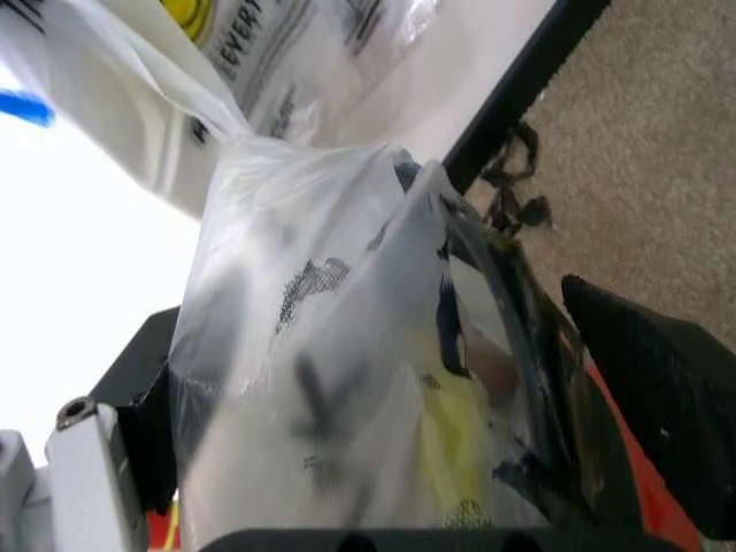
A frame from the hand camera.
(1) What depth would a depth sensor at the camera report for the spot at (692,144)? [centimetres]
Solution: 29.9 centimeters
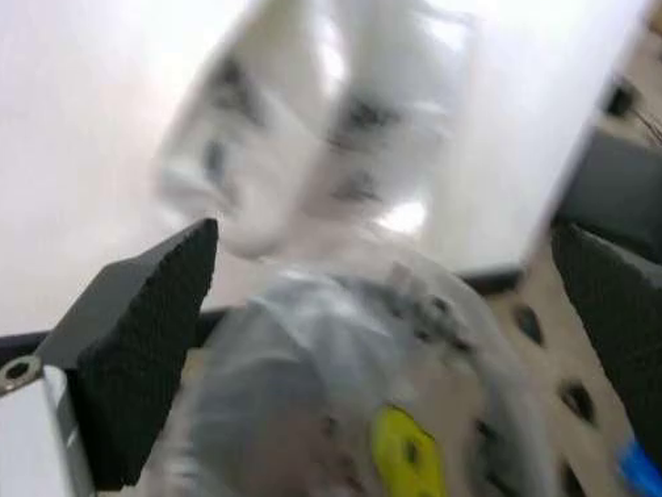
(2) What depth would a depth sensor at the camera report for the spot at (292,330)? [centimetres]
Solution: 32.1 centimeters
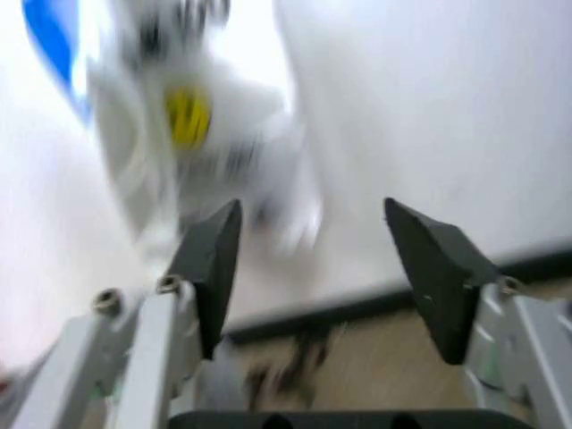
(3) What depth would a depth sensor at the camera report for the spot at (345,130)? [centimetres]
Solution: 38.7 centimeters
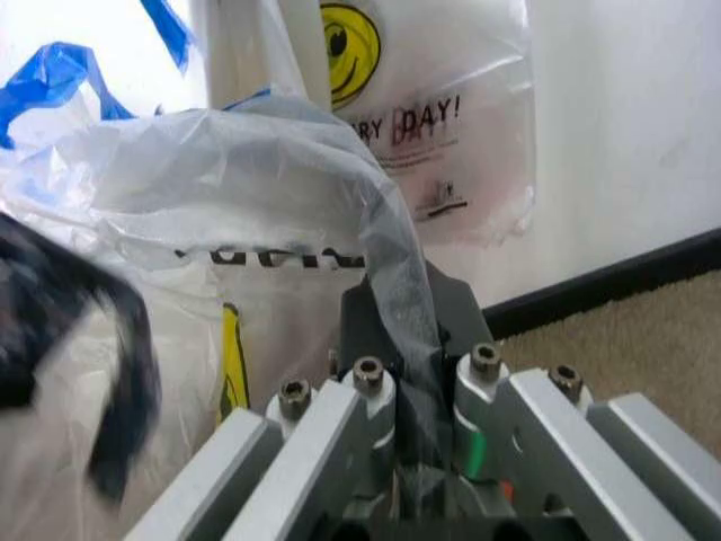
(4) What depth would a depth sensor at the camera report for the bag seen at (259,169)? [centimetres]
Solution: 13.5 centimeters
